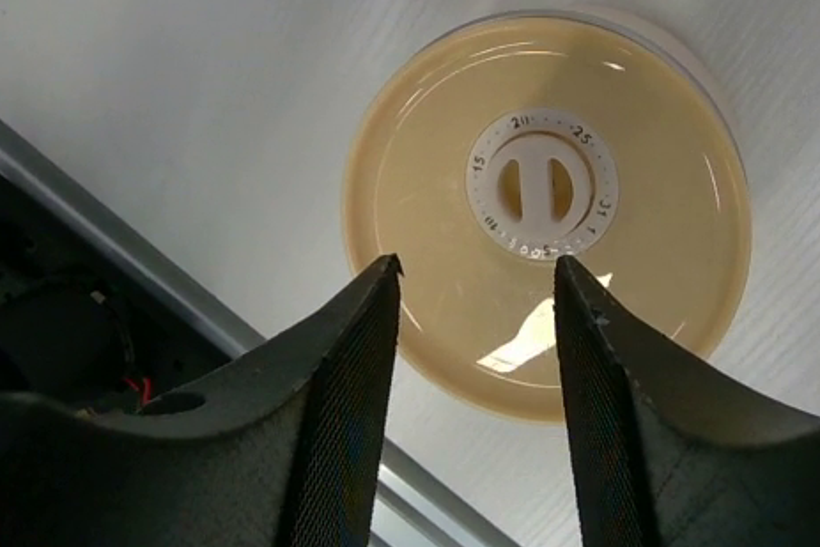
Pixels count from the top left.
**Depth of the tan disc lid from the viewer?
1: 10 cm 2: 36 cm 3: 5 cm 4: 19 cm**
4

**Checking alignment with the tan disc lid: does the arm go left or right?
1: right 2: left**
1

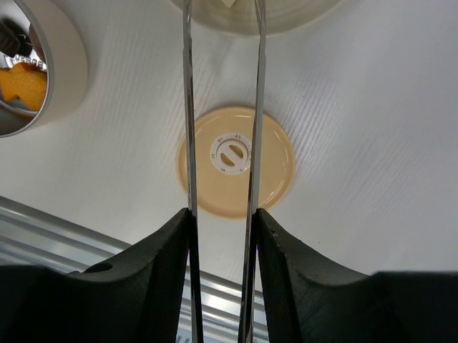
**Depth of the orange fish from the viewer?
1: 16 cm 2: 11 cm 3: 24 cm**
3

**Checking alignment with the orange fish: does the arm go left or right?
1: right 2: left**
2

